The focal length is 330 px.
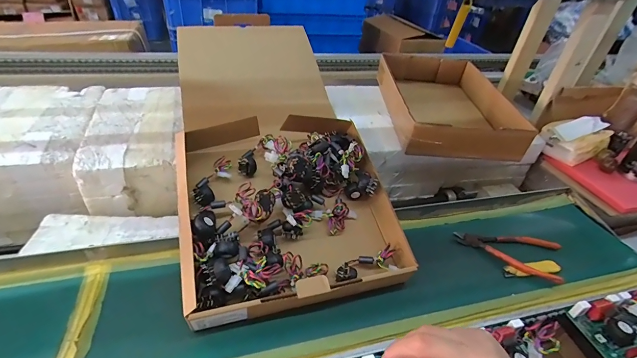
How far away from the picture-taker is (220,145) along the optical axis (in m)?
0.561

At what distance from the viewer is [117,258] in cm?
45.2

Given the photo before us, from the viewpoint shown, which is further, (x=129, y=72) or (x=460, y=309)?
(x=129, y=72)

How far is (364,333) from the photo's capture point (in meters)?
0.396

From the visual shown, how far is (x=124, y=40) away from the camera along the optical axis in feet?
3.720

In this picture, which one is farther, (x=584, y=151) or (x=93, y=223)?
(x=584, y=151)

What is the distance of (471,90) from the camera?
2.853 ft

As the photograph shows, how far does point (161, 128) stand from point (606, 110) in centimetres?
106.3

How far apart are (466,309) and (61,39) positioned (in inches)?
56.30

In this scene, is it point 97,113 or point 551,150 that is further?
point 551,150

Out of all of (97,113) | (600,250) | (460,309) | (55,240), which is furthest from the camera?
(97,113)

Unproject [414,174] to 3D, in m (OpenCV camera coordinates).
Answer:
(0.213, -0.011, 0.735)

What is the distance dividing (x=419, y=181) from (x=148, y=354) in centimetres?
59.6

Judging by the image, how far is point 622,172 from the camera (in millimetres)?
711

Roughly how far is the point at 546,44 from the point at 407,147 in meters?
2.037

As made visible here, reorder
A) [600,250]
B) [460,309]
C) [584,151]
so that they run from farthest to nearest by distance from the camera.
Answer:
[584,151] > [600,250] > [460,309]

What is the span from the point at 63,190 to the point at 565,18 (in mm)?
2625

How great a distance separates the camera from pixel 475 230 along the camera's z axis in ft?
1.912

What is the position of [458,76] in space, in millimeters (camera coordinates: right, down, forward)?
(383, -282, 910)

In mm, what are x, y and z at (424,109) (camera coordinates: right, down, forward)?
(280, -183, 878)

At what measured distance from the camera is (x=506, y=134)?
2.011 feet

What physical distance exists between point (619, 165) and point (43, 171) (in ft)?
3.609

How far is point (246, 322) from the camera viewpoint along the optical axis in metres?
0.400
